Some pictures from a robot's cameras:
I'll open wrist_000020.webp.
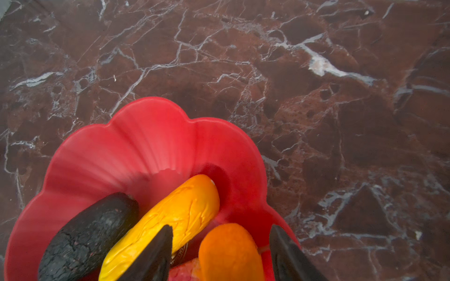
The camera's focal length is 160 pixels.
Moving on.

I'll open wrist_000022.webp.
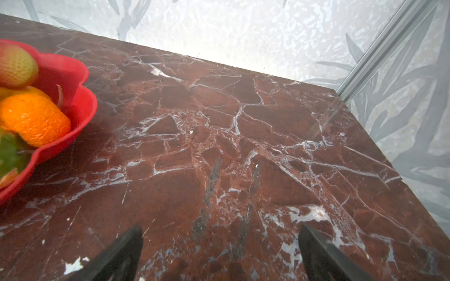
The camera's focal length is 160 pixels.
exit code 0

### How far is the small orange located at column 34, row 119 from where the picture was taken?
142 mm.

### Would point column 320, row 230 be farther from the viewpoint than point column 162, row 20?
No.

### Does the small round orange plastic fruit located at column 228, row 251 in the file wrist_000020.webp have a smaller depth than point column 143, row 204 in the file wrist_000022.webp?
Yes.

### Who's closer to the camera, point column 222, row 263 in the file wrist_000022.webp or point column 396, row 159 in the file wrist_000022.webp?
Point column 222, row 263 in the file wrist_000022.webp.

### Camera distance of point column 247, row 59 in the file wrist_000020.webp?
201 mm.

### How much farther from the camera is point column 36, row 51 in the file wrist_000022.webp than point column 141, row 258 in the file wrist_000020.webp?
132 mm.

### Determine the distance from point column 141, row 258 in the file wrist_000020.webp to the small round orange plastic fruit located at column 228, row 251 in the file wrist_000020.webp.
59 mm.

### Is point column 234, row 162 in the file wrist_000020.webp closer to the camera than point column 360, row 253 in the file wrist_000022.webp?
Yes.

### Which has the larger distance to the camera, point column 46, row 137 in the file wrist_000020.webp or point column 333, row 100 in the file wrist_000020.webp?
Point column 46, row 137 in the file wrist_000020.webp.

